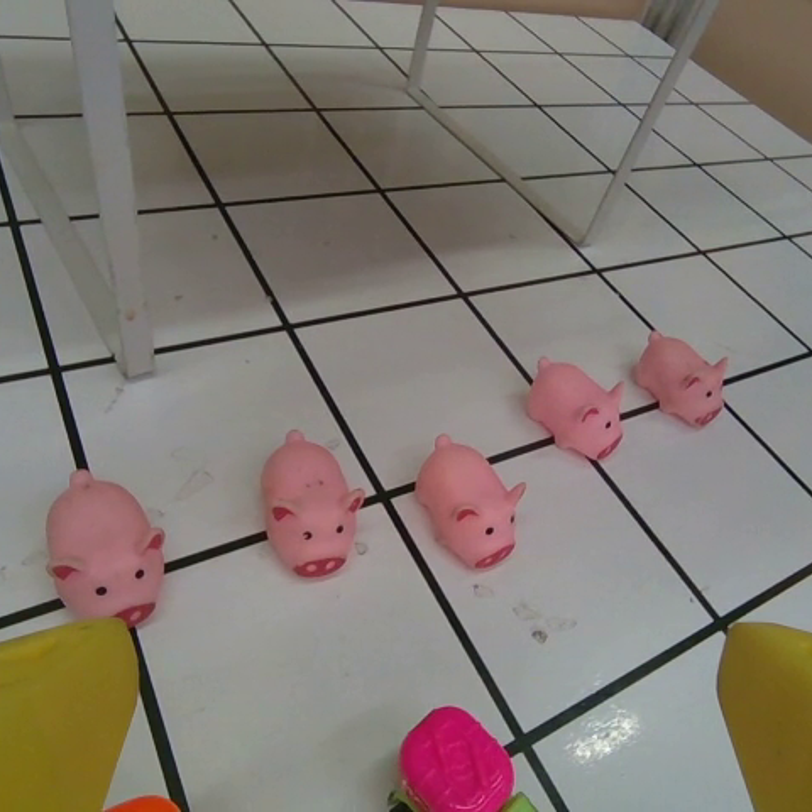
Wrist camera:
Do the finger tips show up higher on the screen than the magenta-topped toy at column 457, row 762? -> Yes
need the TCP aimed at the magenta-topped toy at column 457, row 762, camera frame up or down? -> Down
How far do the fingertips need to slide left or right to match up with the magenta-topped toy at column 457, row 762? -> Right by 0.009 m
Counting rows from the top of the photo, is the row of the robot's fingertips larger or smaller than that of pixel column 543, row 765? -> Smaller
